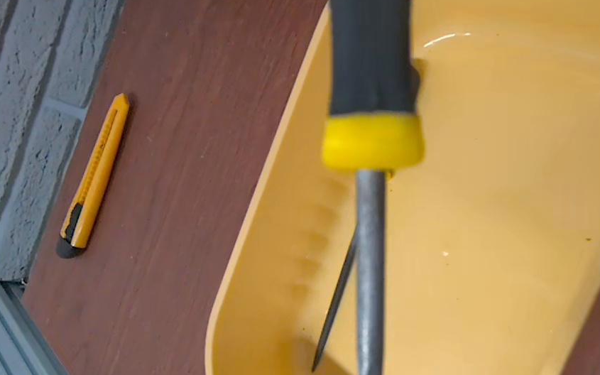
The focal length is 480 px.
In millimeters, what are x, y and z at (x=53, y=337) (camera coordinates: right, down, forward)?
(-240, 142, 503)

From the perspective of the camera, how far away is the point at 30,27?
1.827ft

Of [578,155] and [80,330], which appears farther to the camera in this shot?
[80,330]

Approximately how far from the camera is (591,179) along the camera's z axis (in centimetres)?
20.4

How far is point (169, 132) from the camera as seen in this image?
0.44 meters

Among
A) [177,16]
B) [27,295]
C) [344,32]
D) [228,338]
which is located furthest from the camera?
[27,295]

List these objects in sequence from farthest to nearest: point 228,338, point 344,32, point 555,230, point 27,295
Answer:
point 27,295, point 228,338, point 555,230, point 344,32

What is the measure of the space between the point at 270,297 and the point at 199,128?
0.18 metres

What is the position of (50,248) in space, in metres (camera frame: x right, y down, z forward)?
(-0.256, 0.065, 0.543)

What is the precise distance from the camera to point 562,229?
0.678ft

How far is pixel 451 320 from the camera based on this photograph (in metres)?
0.23

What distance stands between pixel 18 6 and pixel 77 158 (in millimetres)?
143

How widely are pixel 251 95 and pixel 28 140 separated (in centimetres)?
33.4

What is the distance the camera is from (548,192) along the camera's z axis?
0.703ft

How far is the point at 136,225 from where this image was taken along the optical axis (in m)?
0.45

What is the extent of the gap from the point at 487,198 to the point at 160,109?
0.31 meters

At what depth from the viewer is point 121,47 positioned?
0.52 m

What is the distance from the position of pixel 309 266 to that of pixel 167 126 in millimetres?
215

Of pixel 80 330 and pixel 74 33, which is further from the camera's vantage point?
pixel 74 33

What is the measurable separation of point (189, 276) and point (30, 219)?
321 millimetres

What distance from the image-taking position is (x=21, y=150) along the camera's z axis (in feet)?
1.92

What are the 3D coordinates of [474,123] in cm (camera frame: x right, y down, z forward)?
(9.2, -3.1, 24.6)
